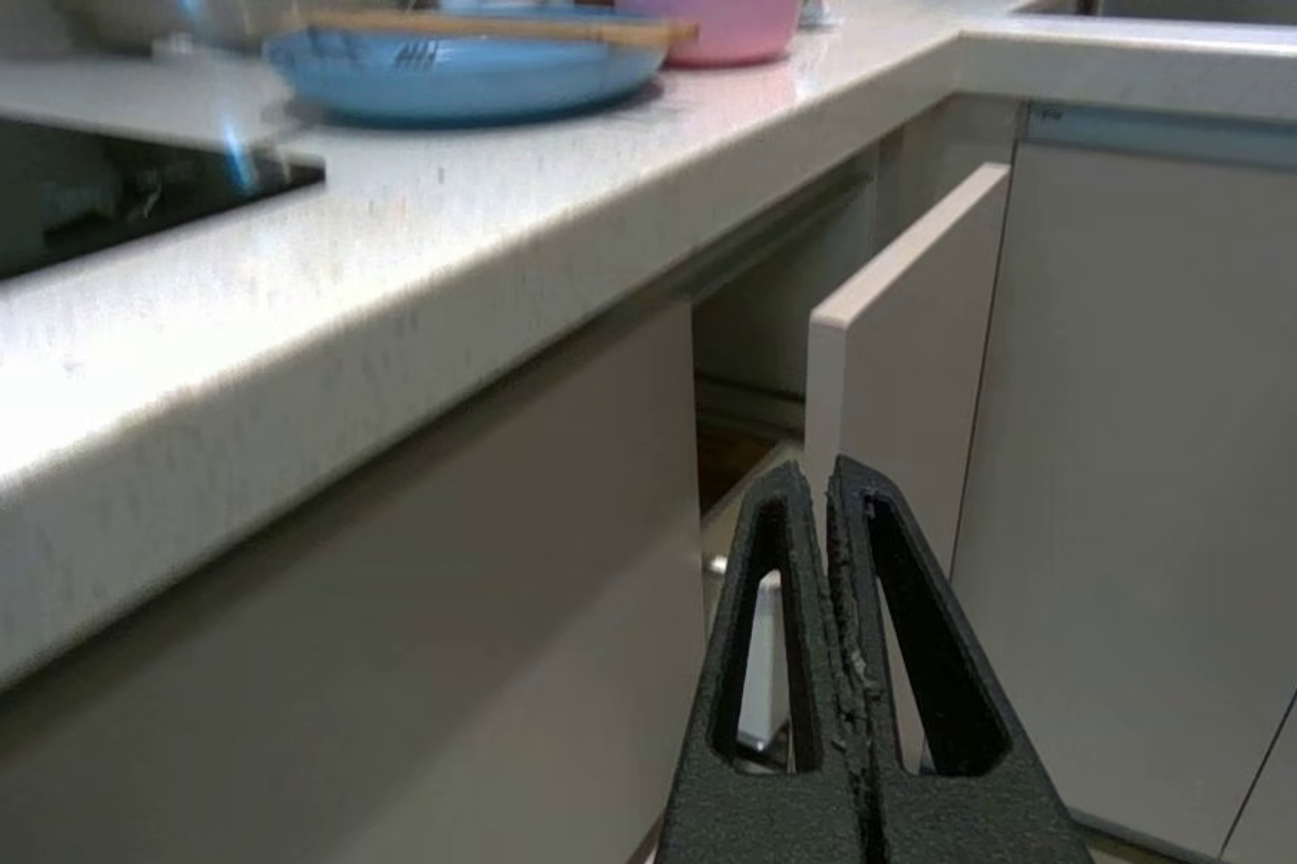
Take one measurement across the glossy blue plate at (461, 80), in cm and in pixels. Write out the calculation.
Physical size ~ 16.0 cm
Edges: (279, 71), (637, 89)
Size in pixels = sqrt((637 - 279)**2 + (89 - 71)**2) = 358 px
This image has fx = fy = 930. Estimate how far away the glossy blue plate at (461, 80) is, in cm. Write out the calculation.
Distance = focal length * physical size / size in pixels = 930 * 16.0 / 358 = 41.6 cm
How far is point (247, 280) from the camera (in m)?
0.265
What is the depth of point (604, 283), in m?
0.346
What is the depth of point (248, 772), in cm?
28.5
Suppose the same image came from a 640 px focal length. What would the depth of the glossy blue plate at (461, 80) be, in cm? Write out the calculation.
Distance = focal length * physical size / size in pixels = 640 * 16.0 / 358 = 28.6 cm
